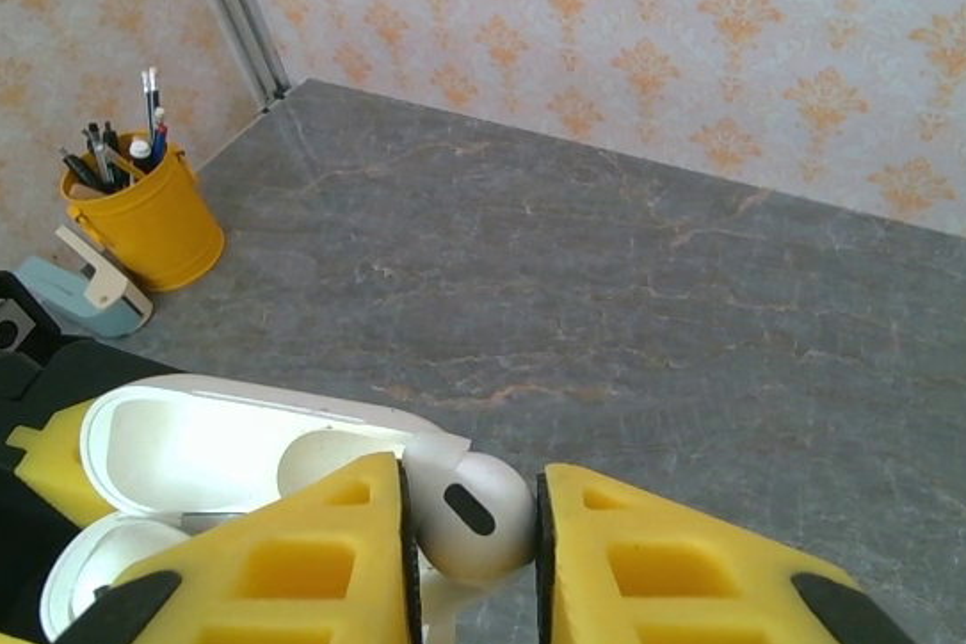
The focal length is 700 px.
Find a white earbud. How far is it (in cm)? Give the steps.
Location: (474, 507)
Edge pixels: (460, 438), (486, 582)
Apparent size = sqrt((486 - 460)^2 + (582 - 438)^2) = 146 px
Physical size: about 1.8 cm
Distance from the camera = focal length * physical size / apparent size = 700 * 1.8 / 146 = 8.6 cm
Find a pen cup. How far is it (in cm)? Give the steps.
Location: (153, 225)
Edge pixels: (98, 242), (198, 192)
Apparent size = sqrt((198 - 98)^2 + (242 - 192)^2) = 112 px
Physical size: about 9.2 cm
Distance from the camera = focal length * physical size / apparent size = 700 * 9.2 / 112 = 57.5 cm
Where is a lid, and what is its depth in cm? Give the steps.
Location: (175, 445)
Edge pixels: (80, 448), (411, 434)
Apparent size = sqrt((411 - 80)^2 + (448 - 434)^2) = 331 px
Physical size: about 5.1 cm
Distance from the camera = focal length * physical size / apparent size = 700 * 5.1 / 331 = 10.8 cm
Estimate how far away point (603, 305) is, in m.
0.541
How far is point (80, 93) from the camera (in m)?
0.711
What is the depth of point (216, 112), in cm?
85.6
